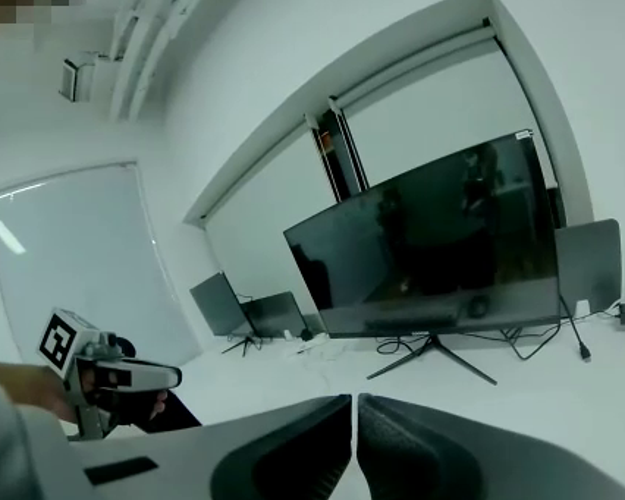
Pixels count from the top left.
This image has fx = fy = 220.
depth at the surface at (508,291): 309 millimetres
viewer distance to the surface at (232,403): 667 millimetres
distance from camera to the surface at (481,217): 319 millimetres
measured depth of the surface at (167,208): 1739 millimetres
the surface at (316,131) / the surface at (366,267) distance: 799 millimetres
